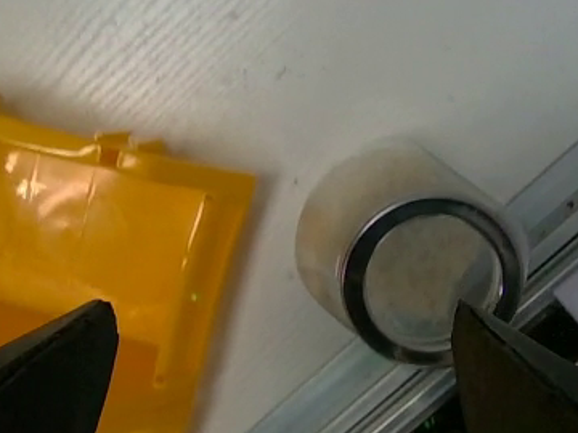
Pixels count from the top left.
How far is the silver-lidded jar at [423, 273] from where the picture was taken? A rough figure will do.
0.24 m
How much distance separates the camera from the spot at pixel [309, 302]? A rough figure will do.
0.34 m
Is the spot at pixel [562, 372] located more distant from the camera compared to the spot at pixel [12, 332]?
no
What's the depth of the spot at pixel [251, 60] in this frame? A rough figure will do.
0.32 m
